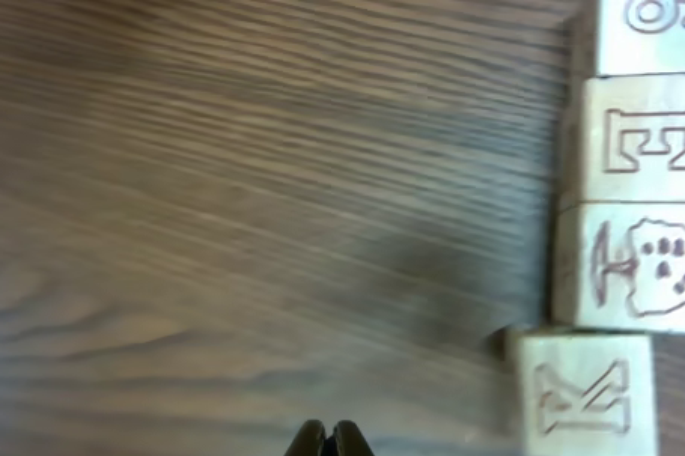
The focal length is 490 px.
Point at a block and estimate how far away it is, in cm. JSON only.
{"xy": [634, 270], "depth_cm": 11.4}
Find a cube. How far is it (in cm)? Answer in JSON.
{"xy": [640, 36], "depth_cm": 11.5}
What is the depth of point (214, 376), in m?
0.170
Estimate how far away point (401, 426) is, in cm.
15.4
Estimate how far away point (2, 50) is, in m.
0.197
